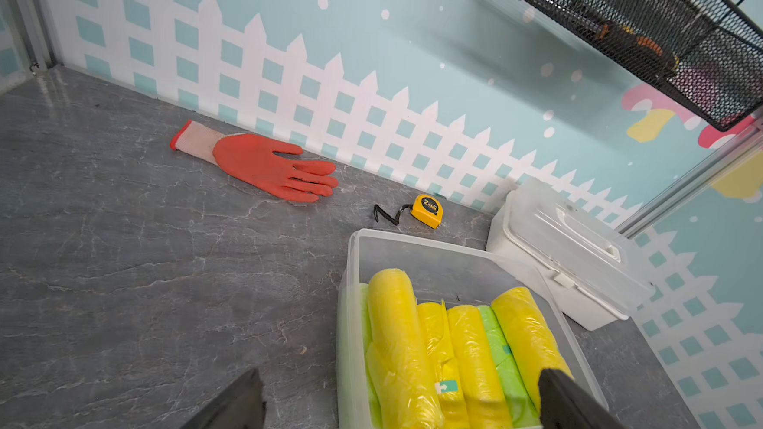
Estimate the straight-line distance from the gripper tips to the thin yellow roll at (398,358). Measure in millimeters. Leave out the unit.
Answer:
164
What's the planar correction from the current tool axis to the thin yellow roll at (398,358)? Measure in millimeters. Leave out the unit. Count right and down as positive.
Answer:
1, 120
